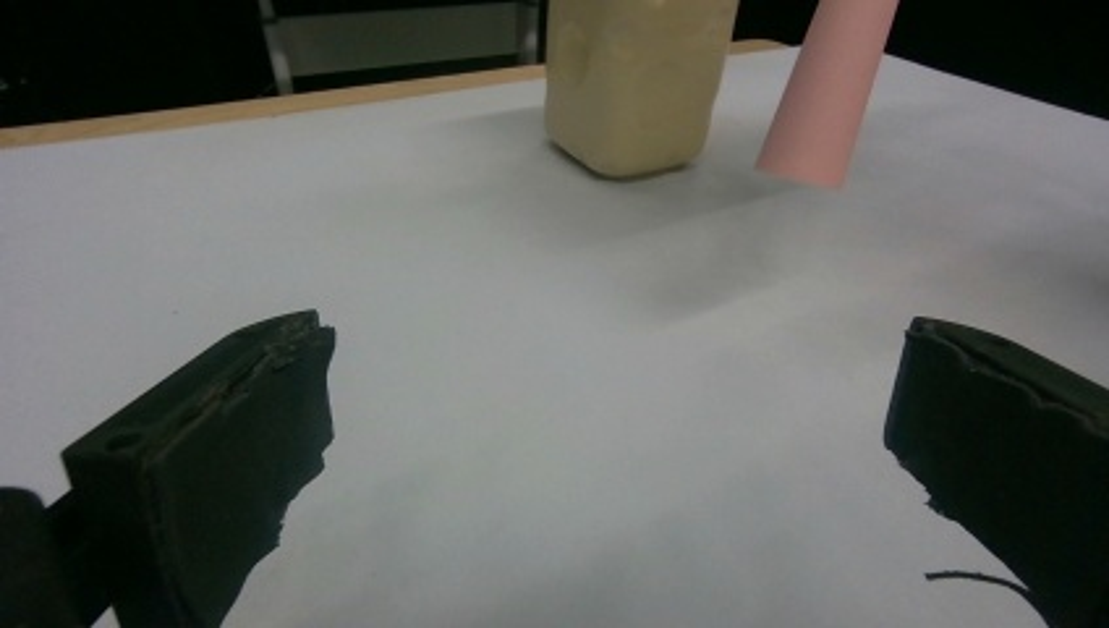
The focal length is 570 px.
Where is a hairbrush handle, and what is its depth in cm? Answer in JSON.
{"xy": [825, 90], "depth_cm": 18.5}
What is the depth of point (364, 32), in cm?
158.6
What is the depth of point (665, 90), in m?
0.301
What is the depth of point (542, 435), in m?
0.187
